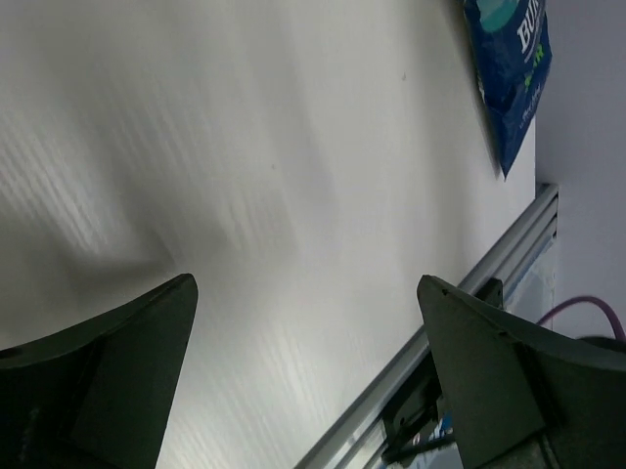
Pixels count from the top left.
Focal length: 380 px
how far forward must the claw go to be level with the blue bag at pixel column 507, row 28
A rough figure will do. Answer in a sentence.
Only counting the approach direction, the blue bag at pixel column 507, row 28 is forward of the fingertip plane by 19 cm.
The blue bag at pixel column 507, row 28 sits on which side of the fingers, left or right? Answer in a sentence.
With the gripper as reference, the blue bag at pixel column 507, row 28 sits to the right.
